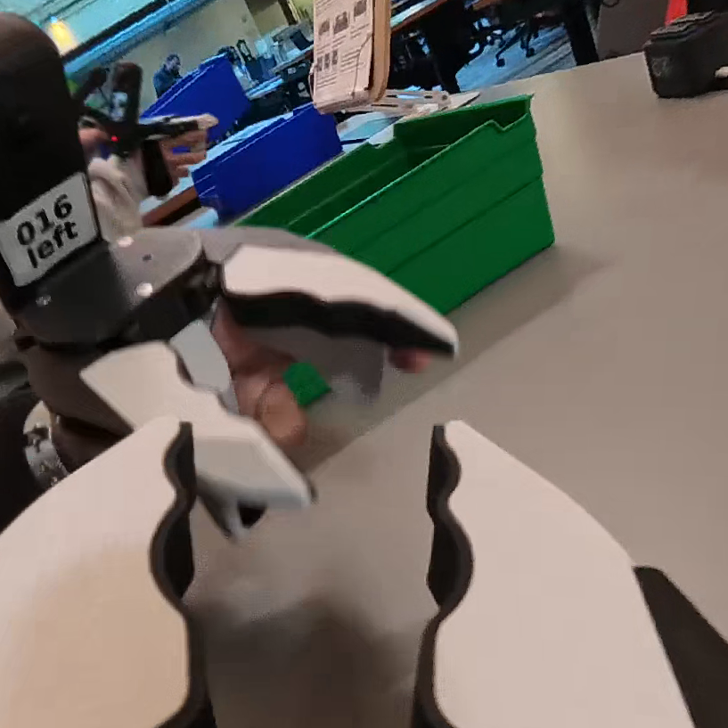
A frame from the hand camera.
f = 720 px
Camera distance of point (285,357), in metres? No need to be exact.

It's roughly 0.29 metres from the lens.

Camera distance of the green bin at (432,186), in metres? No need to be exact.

It's roughly 0.49 metres from the lens.

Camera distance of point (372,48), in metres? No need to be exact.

It's roughly 1.21 metres from the lens.

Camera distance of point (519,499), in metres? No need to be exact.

It's roughly 0.11 metres from the lens.

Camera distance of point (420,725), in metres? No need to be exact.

It's roughly 0.07 metres from the lens.

